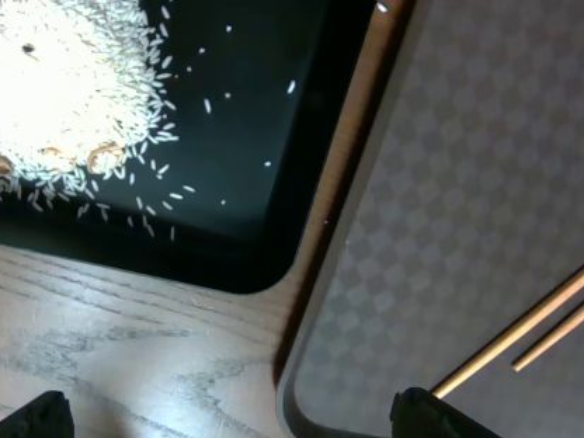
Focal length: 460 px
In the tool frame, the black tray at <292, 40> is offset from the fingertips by 1.3 in to the right, 2.7 in up and 7.2 in forward.
